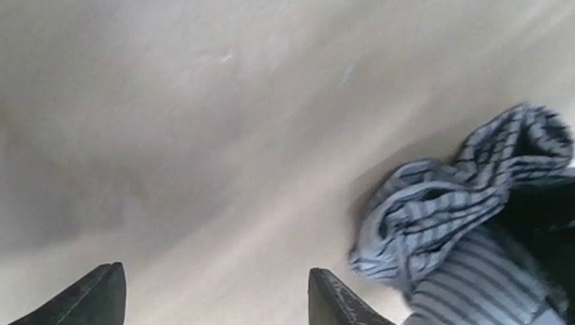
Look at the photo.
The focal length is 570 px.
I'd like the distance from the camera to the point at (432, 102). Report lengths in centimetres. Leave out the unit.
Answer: 21.0
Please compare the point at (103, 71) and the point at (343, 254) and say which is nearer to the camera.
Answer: point at (103, 71)
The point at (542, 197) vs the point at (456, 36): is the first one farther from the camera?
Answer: yep
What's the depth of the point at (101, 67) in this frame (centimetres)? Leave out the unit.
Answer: 12.7
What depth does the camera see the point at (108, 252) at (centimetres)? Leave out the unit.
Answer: 16.4
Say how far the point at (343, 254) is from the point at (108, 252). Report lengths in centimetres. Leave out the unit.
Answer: 11.2
